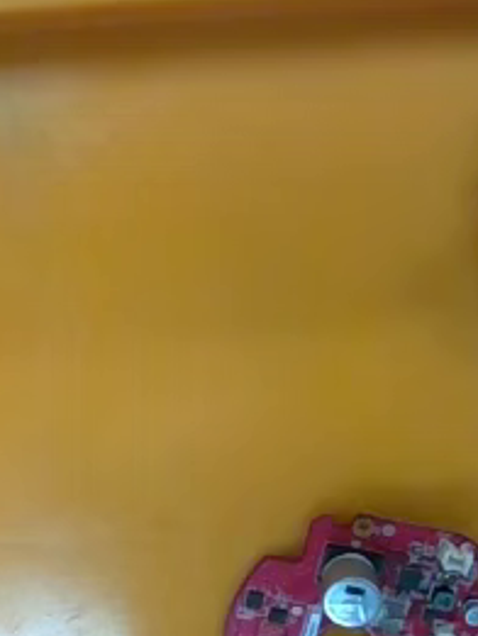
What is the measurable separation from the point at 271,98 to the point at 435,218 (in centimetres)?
5.1

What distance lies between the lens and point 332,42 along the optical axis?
0.240 m

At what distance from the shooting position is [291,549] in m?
0.279

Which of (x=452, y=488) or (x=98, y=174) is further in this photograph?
(x=452, y=488)

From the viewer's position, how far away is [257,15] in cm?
23.6

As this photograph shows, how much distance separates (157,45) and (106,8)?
6.0 centimetres

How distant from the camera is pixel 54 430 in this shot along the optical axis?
0.259m

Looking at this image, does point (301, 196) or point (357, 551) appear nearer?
point (301, 196)

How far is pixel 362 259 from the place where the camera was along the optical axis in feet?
0.841

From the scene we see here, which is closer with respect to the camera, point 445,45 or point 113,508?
point 445,45

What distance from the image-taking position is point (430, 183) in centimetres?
25.3

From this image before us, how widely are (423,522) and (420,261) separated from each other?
7.7 centimetres

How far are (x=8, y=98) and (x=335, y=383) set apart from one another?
0.112 meters

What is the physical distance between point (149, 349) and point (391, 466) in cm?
7.7

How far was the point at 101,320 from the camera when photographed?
0.827 ft

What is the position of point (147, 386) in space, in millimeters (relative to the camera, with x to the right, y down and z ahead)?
(-25, 19, 259)

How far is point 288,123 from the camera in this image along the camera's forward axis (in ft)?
0.801

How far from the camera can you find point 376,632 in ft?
0.911

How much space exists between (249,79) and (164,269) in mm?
50

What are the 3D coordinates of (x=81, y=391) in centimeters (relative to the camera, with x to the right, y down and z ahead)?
(-4.2, 2.0, 25.7)

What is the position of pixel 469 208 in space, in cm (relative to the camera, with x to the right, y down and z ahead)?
(5.7, -2.6, 25.6)
